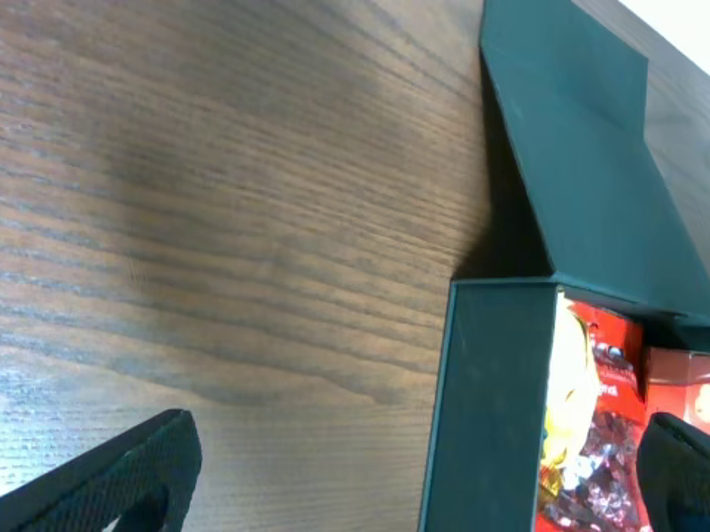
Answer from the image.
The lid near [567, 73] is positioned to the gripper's right.
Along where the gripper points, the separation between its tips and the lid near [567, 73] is 33cm.
